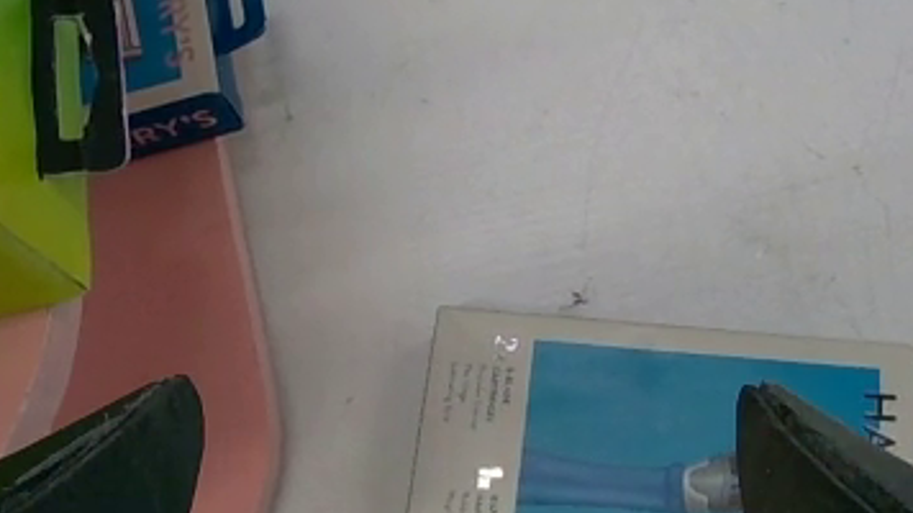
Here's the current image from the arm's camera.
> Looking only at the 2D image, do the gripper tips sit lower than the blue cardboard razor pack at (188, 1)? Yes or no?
Yes.
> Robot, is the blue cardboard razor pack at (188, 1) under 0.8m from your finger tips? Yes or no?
Yes.
